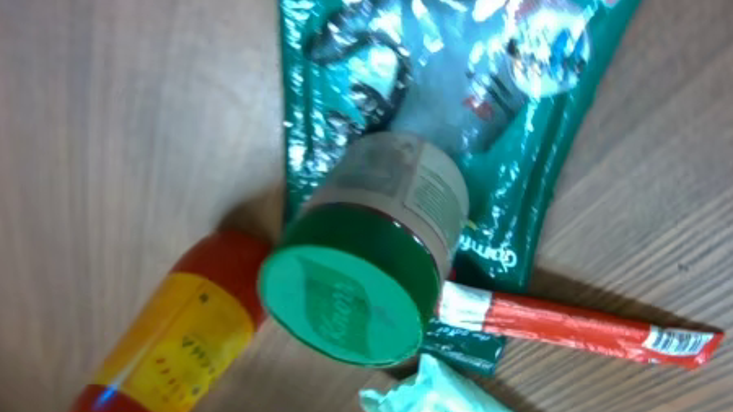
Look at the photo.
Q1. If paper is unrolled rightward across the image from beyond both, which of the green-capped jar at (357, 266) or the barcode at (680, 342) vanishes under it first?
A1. the green-capped jar

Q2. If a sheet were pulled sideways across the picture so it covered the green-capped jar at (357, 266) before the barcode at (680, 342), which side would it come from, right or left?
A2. left

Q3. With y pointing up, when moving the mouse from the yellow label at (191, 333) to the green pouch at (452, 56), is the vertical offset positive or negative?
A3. positive

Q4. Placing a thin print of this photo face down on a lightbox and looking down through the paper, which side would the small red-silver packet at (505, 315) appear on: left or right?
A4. left

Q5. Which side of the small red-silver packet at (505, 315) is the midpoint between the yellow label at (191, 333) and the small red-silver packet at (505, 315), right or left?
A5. left

